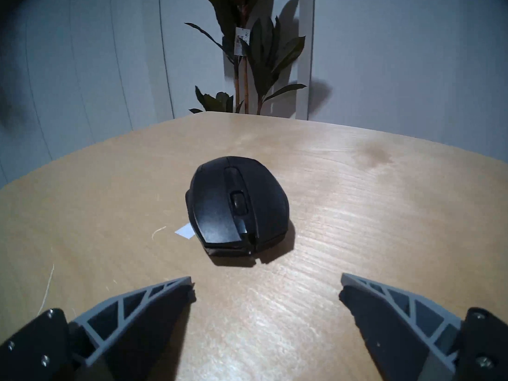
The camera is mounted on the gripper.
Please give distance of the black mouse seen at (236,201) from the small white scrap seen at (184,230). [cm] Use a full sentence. The estimated distance from the small white scrap seen at (184,230) to the black mouse seen at (236,201) is 5 cm.
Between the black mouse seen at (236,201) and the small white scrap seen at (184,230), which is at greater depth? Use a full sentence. In this photo, of the black mouse seen at (236,201) and the small white scrap seen at (184,230), the more distant one is the small white scrap.
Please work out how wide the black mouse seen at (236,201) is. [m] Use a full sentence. Measured across, the black mouse seen at (236,201) comes to 0.06 m.
